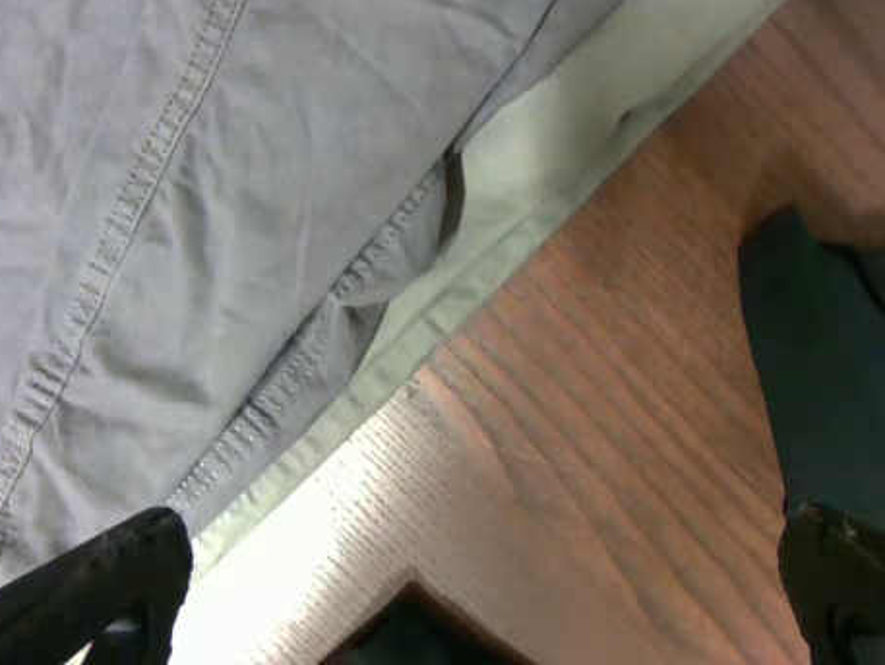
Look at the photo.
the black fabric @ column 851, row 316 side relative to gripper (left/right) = right
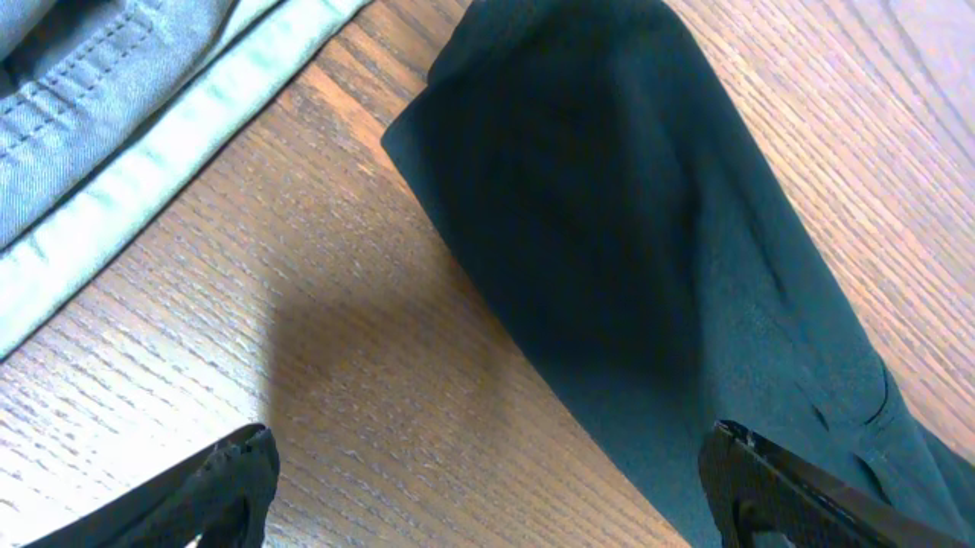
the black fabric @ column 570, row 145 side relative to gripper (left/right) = right
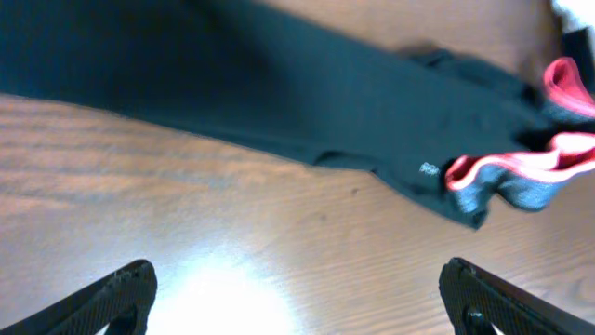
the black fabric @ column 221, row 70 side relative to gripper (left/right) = left
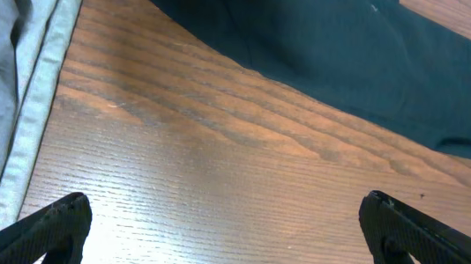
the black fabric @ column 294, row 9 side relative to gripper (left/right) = right
